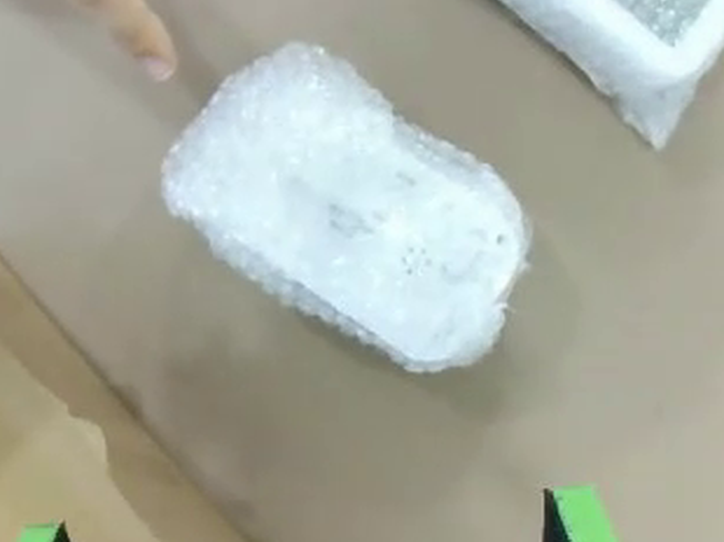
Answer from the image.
please estimate depth for the spot at pixel [540, 120]
Use m. Digits only. 0.397
What's the distance to the spot at pixel [309, 426] from the camera position? Use m. Digits only. 0.402
I'm trying to tell which is farther from the camera, the spot at pixel [244, 176] or the spot at pixel [568, 470]. spot at pixel [568, 470]
Tell me if the spot at pixel [87, 529] is beyond 0.5 m from the camera. Yes or no? No.
Depth estimate for the spot at pixel [297, 101], please. Use m. Digits only. 0.331
